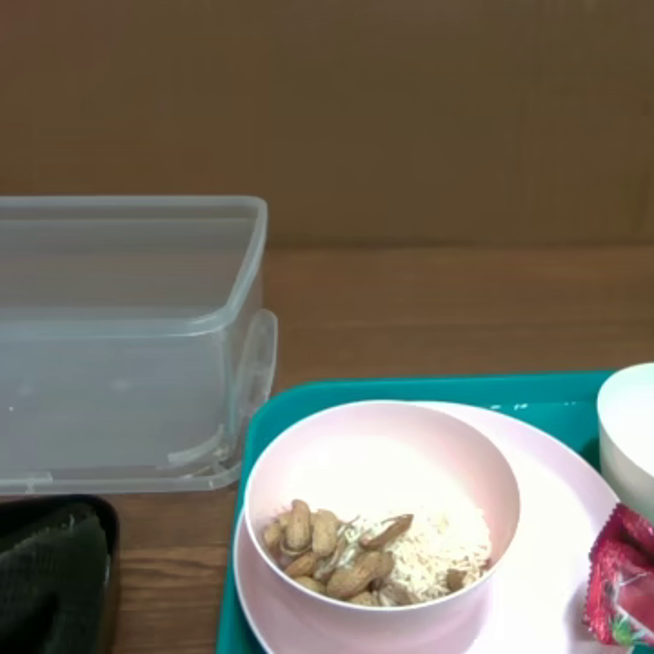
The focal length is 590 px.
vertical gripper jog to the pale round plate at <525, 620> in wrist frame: 0.153 meters down
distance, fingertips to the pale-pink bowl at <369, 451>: 0.227 meters
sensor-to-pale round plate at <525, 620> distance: 0.254 meters
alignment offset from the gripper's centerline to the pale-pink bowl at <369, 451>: 0.010 meters left; 0.128 meters down
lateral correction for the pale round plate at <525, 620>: 0.060 meters right
